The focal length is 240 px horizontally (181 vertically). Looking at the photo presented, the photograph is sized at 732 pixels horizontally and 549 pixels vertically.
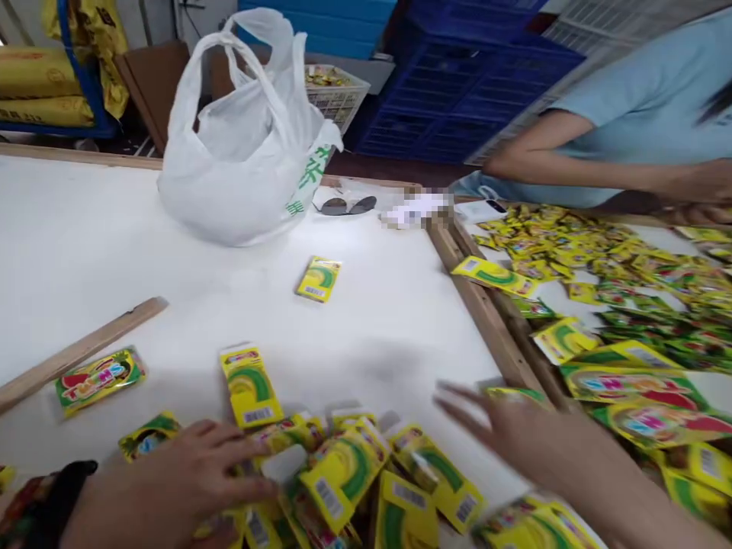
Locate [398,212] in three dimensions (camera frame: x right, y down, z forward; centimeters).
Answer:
(6.6, -19.8, 67.3)

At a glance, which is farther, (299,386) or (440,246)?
(440,246)

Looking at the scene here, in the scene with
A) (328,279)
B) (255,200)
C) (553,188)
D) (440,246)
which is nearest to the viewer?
(255,200)

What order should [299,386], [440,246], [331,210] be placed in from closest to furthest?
[299,386] < [331,210] < [440,246]

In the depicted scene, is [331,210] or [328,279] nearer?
[328,279]

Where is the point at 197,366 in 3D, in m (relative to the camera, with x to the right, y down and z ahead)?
(-0.223, 0.179, 0.280)

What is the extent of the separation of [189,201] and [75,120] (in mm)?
1551

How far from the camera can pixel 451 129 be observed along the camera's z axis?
2.221 m

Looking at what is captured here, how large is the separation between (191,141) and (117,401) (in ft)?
1.372

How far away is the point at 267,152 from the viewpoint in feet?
0.841

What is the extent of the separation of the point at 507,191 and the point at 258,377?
0.921 metres

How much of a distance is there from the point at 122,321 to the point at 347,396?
0.357 m

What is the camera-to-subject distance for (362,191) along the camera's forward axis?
0.624 m

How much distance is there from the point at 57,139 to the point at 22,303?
148.8 centimetres

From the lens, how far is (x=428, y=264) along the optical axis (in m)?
0.604

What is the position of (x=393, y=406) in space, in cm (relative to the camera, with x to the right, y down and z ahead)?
(3.3, 24.8, 39.9)

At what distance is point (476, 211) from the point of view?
0.768 metres

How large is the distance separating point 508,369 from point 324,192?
568 mm

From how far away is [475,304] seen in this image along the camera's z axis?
584 mm

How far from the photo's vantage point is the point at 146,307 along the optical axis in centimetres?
25.6

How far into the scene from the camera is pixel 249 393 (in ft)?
0.913

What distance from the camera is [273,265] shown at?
1.424 feet

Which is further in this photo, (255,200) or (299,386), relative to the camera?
(299,386)
